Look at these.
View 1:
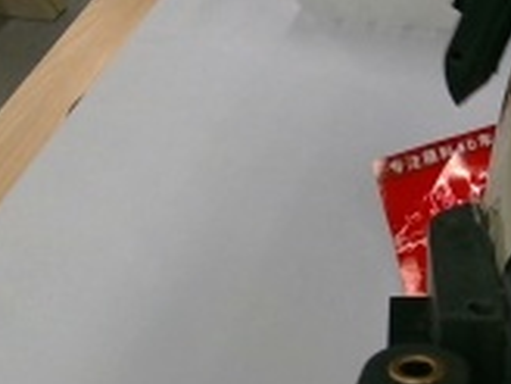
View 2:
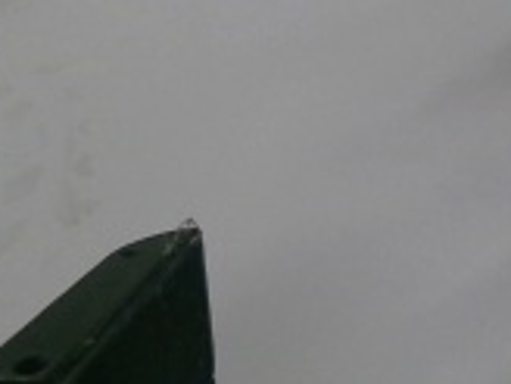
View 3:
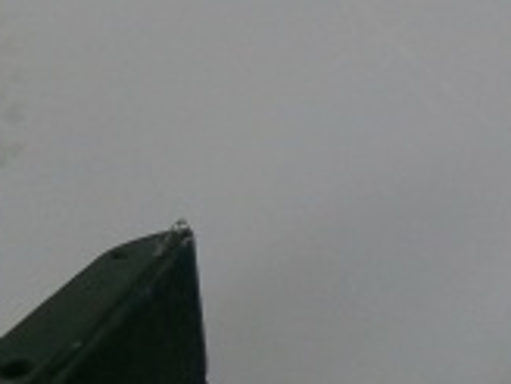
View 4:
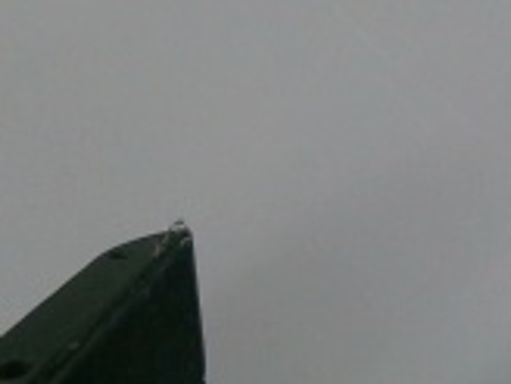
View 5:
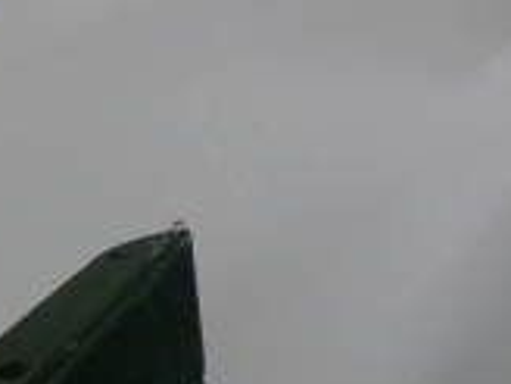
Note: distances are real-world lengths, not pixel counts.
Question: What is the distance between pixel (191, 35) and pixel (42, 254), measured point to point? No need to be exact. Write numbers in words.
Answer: thirteen centimetres

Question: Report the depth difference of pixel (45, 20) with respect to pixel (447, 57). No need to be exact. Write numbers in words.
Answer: eight centimetres

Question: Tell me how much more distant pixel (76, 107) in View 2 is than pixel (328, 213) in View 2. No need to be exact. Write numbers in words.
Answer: seven centimetres

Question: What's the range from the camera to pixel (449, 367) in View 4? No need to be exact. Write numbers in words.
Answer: fifteen centimetres

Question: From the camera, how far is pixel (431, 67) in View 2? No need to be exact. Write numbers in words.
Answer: twenty-five centimetres

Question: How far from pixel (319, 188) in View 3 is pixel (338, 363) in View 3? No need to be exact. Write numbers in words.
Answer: six centimetres

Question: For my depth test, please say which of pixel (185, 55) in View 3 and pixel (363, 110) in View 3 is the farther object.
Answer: pixel (185, 55) in View 3

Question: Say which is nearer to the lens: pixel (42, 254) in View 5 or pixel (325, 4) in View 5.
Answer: pixel (42, 254) in View 5

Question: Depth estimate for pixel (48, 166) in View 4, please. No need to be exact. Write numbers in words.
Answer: twenty-four centimetres

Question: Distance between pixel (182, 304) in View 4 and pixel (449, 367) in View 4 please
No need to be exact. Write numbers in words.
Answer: eight centimetres

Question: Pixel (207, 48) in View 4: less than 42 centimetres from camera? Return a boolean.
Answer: true

